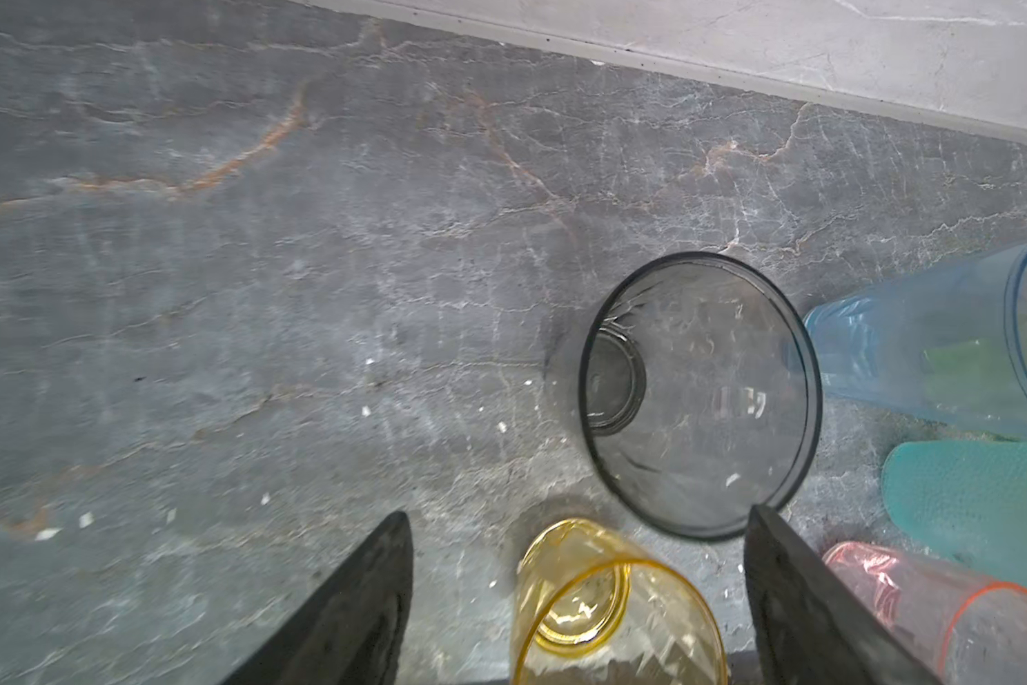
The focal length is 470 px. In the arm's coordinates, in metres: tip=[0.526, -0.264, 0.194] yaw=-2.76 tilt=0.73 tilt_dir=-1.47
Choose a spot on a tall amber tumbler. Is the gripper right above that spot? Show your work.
Tall amber tumbler: at (615, 641)
Where the gripper would land: (501, 449)
Offset right in the image ≈ 0.066 m
Offset up in the image ≈ -0.096 m
Image right, in the arm's axes = (cos(yaw), sin(yaw)) = (cos(-2.76), sin(-2.76)) = (-0.928, -0.372)
Image up, in the arm's axes = (-sin(yaw), cos(yaw)) = (0.372, -0.928)
Move = offset right · image right + offset up · image up = 0.066 · (-0.928, -0.372) + (-0.096) · (0.372, -0.928) = (-0.097, 0.065) m
Goal = tip + move = (0.526, -0.264) + (-0.097, 0.065) = (0.429, -0.199) m
Distance to move = √((-0.097)² + 0.065²) = 0.117 m
Lined up (within 0.02 m)? 0.117 ≥ 0.02, so no
